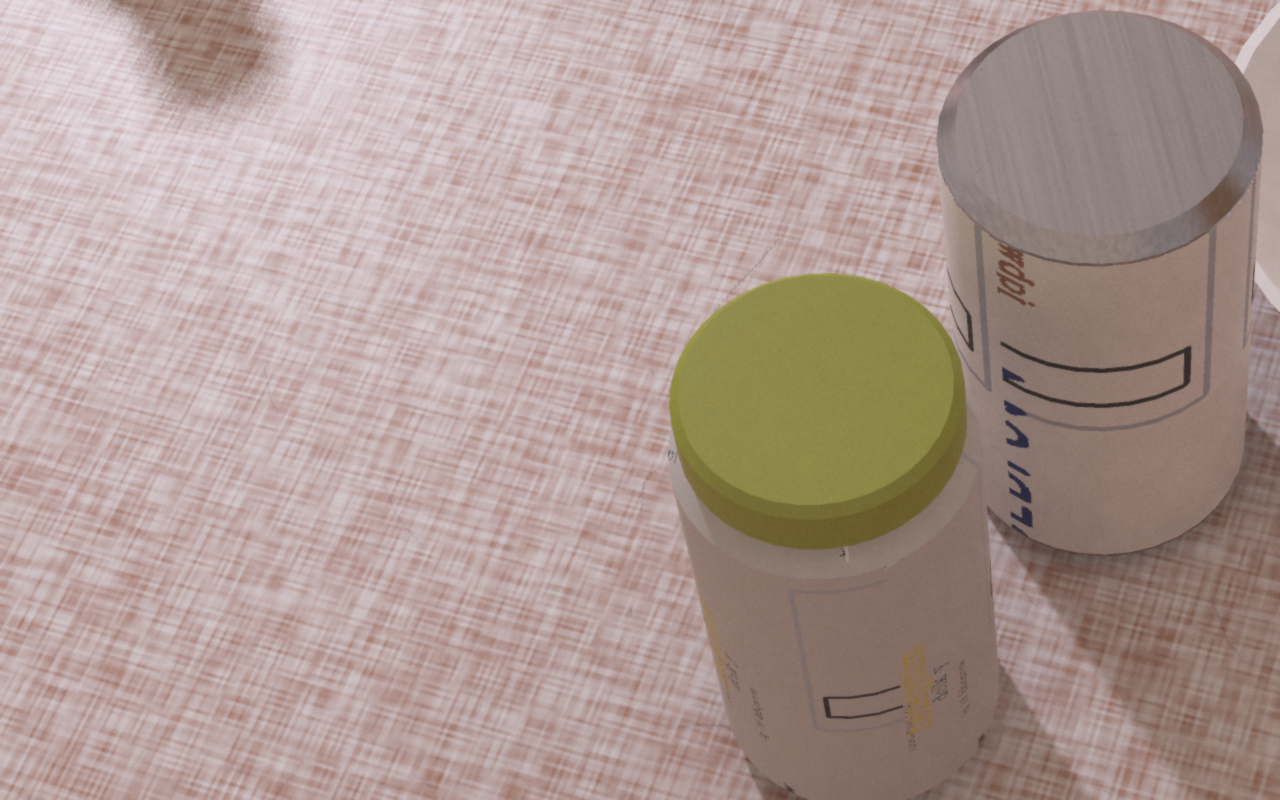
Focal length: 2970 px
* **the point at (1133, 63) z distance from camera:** 0.612 m
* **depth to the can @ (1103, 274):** 0.593 m
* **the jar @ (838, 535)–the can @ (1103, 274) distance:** 0.080 m
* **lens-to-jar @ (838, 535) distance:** 0.564 m
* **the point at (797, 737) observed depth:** 0.633 m
